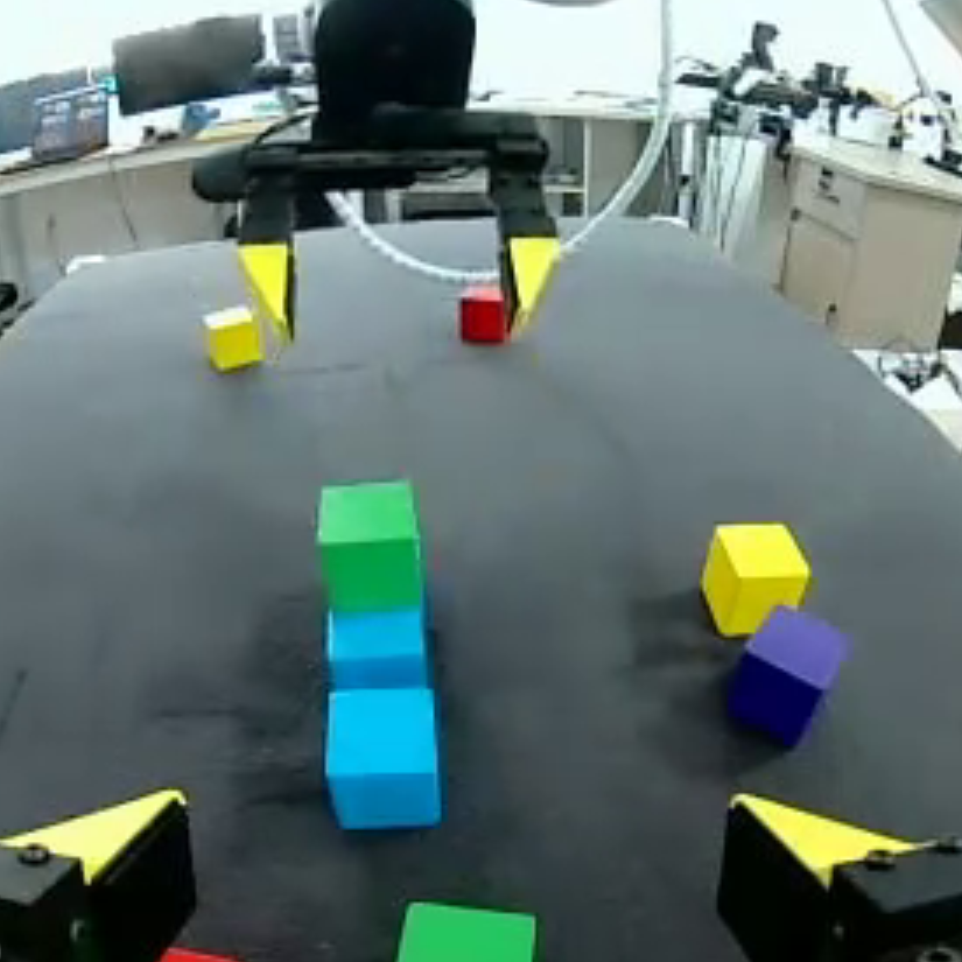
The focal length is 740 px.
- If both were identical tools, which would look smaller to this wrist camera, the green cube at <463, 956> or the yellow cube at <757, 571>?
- the yellow cube
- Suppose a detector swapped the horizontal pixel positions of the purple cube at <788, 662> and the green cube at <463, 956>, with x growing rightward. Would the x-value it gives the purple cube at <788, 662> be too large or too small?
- too small
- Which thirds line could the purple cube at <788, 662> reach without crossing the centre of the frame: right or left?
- right
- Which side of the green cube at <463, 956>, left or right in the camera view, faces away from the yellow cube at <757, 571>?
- left
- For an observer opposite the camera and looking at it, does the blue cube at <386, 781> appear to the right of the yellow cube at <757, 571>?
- yes
